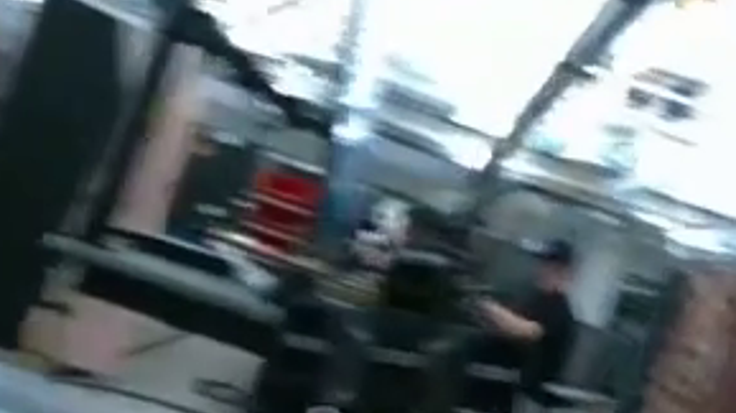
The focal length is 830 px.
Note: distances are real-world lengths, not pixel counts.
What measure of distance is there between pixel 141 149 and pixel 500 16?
3.012 m

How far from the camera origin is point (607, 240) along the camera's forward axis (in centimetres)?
405.2

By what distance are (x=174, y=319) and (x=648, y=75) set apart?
11.292 feet

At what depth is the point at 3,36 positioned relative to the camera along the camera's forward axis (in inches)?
155.25

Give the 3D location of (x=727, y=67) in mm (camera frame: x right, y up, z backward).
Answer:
(1711, 653, -3989)

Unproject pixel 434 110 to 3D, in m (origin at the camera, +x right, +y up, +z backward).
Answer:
(0.322, 0.451, -4.060)

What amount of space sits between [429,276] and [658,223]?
368.5 centimetres

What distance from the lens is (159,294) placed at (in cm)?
106.6

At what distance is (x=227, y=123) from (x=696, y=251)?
2.379m

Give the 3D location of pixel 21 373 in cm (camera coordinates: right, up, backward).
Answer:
(-32.3, -15.6, -75.9)

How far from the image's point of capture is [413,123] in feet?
13.383

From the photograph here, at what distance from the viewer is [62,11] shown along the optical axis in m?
2.477

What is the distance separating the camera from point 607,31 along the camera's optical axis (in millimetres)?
3983

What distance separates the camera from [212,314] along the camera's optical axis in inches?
41.00

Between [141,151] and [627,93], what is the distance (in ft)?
10.656

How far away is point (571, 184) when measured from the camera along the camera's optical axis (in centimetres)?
405.4

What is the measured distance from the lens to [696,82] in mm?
4003
